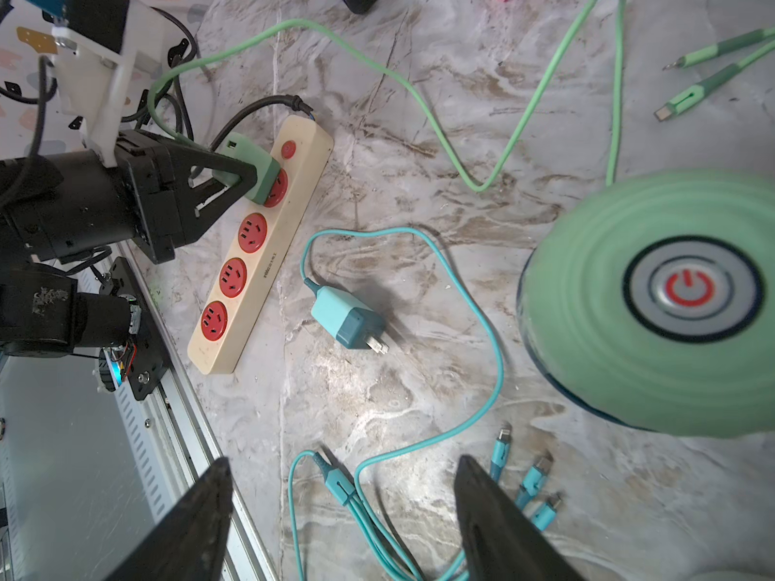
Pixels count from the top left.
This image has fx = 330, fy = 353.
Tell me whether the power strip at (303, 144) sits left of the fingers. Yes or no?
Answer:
yes
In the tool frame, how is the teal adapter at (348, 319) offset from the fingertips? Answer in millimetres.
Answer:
In the end effector's own frame, reaching the teal adapter at (348, 319) takes a move of 2 mm to the right, 33 mm down and 133 mm forward.
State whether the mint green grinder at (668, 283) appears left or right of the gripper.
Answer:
Hmm, right.
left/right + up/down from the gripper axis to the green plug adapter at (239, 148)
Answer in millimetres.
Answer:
You'd move 96 mm to the left and 62 mm up.
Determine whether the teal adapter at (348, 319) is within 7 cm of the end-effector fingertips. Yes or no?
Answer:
no
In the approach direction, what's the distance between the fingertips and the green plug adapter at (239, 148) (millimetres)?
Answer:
248 mm in the pointing direction.
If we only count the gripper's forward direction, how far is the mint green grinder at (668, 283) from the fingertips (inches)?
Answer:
About 0.9 in along the axis.
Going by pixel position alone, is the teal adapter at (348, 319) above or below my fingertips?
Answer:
The teal adapter at (348, 319) appears above the fingertips in the picture.
